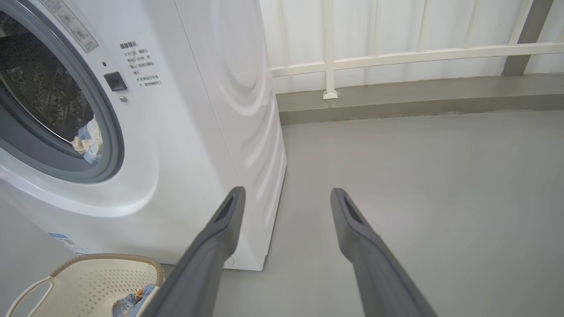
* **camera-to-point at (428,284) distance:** 0.400 metres
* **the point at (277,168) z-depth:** 0.620 metres
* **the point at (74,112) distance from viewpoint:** 0.485 metres
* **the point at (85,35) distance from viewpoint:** 0.221 metres
